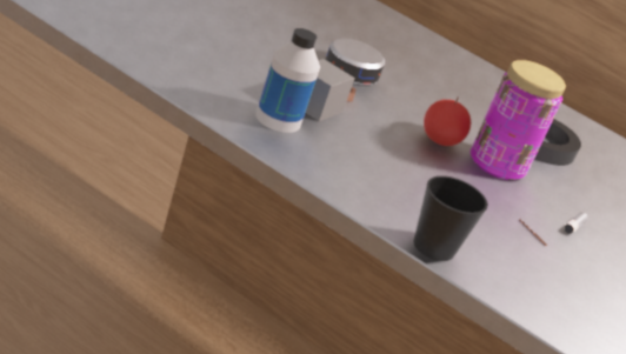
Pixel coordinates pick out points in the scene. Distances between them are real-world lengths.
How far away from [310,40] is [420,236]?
28.4 cm

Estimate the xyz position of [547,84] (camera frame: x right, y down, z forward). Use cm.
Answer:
(30.5, -12.1, 130.7)

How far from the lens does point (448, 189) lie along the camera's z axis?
1.17 metres

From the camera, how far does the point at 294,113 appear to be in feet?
4.22

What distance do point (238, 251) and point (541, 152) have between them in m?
0.99

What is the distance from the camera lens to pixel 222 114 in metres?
1.29

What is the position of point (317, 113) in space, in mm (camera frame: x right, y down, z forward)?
(6, -84, 1346)

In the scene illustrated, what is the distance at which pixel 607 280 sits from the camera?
1.23 m

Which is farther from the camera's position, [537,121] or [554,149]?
[554,149]

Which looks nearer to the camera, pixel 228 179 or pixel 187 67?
pixel 187 67

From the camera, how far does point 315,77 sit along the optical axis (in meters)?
1.27

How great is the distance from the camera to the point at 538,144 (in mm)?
1346

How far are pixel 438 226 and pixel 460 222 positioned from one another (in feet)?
0.09

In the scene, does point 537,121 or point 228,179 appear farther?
point 228,179

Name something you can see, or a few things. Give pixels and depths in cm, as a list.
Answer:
- bottle [290,84]: 126.0 cm
- can [357,60]: 146.4 cm
- block [328,92]: 132.5 cm
- jar [517,120]: 131.7 cm

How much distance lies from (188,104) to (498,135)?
40.6 centimetres

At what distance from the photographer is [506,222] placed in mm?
1271

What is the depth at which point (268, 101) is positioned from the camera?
128.2 centimetres
